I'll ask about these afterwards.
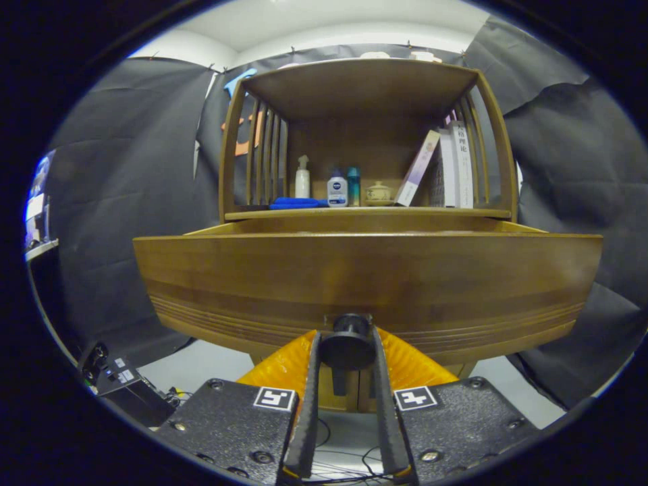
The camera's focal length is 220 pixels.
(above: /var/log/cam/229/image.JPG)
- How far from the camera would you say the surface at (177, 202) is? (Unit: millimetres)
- It's roughly 919 mm from the lens.
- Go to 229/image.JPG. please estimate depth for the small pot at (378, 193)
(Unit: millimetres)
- Somewhere near 579 mm.
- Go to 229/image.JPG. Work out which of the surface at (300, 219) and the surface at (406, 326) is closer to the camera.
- The surface at (406, 326) is nearer.
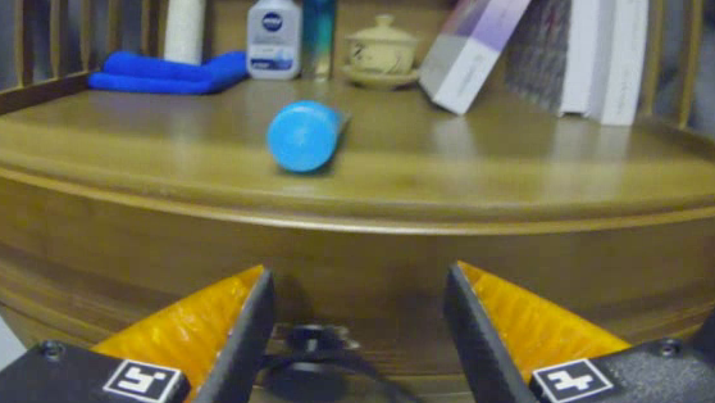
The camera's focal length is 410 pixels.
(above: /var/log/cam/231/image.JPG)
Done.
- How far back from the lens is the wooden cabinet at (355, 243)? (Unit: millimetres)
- Approximately 165 mm.
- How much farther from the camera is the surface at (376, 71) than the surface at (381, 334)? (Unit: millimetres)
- Approximately 208 mm.
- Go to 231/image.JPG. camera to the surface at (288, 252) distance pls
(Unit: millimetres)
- Depth: 169 mm.
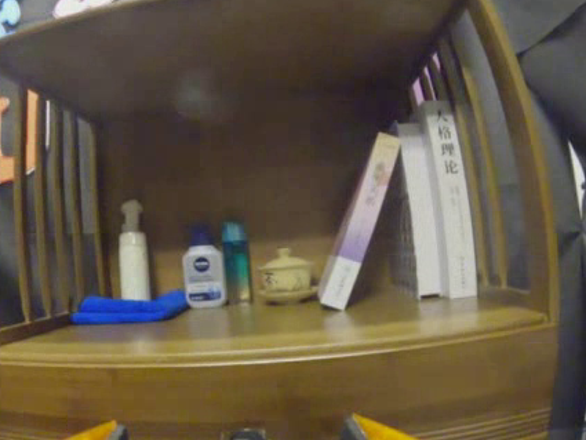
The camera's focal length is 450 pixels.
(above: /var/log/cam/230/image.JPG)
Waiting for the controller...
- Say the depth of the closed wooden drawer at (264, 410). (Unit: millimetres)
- Roughly 324 mm.
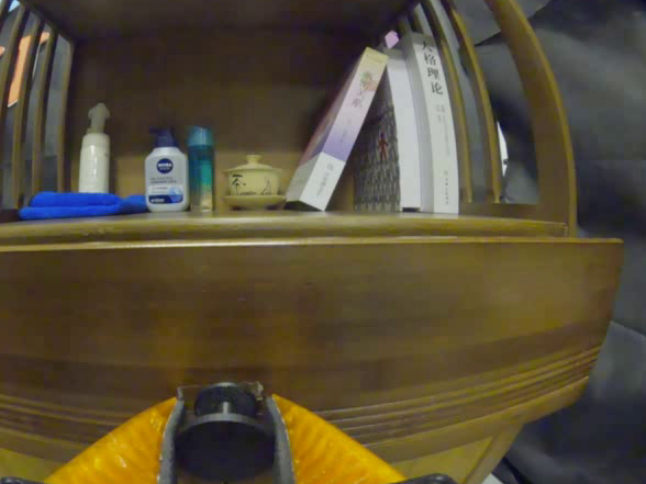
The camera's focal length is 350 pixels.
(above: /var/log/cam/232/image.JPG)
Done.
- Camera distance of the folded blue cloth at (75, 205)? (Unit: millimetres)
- Somewhere near 333 mm.
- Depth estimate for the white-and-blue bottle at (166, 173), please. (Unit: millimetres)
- Roughly 446 mm from the viewpoint.
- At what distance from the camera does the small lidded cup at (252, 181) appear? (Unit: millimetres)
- The camera is 442 mm from the small lidded cup at (252, 181).
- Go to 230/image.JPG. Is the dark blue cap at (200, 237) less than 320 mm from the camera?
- No.
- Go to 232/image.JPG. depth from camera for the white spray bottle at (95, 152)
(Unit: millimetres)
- Maybe 413 mm.
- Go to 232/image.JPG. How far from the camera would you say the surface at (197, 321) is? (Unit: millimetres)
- Approximately 139 mm.
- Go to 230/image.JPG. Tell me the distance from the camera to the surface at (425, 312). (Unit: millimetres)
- That's 442 mm.
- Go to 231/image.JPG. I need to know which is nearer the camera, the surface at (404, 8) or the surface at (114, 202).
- The surface at (114, 202) sits closer.
